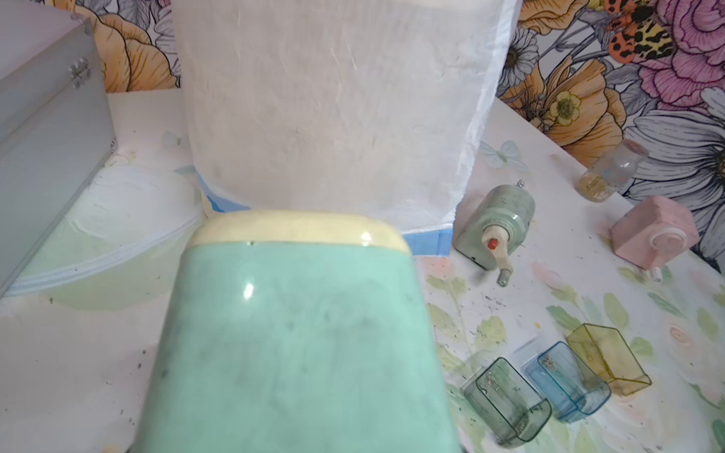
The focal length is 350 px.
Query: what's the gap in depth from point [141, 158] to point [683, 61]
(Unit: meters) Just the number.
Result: 0.25
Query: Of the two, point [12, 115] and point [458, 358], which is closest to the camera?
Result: point [12, 115]
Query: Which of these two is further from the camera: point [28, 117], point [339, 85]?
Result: point [28, 117]
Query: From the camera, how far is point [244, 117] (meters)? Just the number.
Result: 0.25
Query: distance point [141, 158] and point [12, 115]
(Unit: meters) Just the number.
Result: 0.18
